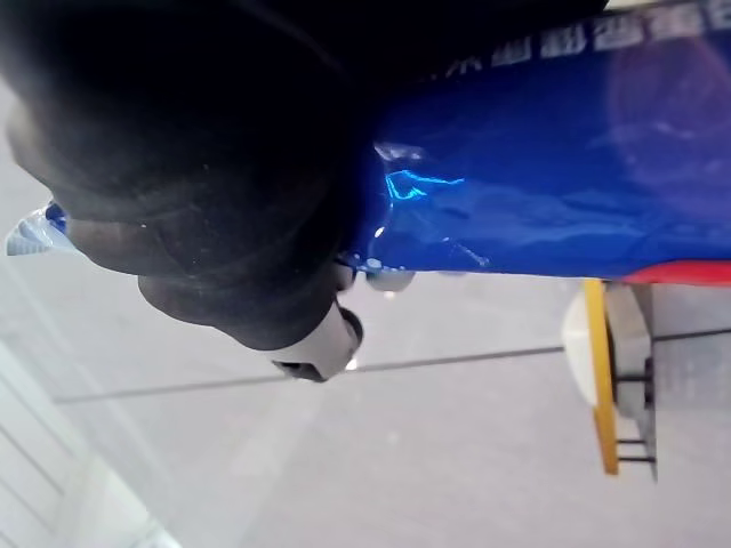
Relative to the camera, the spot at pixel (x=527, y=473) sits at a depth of sixty-four centimetres.
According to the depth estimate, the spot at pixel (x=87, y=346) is ninety-six centimetres from the camera.
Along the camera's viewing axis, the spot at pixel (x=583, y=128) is six centimetres out.
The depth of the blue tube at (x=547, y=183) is six centimetres.
